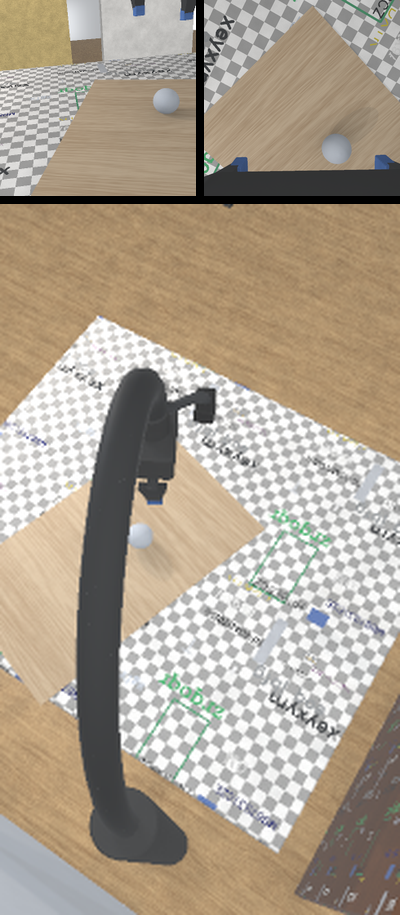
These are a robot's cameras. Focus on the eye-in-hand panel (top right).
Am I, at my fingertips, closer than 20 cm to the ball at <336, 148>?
Yes.

